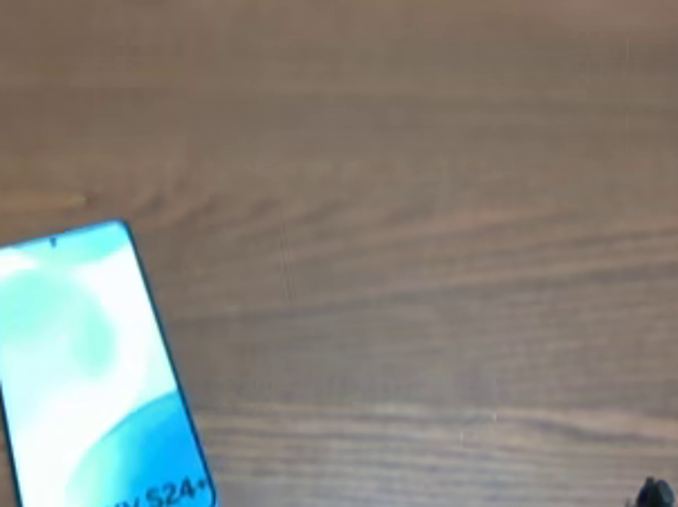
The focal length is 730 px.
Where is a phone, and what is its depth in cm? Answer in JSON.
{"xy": [108, 458], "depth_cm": 29.4}
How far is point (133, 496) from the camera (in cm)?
28.6
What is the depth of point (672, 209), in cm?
40.5
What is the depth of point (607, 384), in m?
0.34
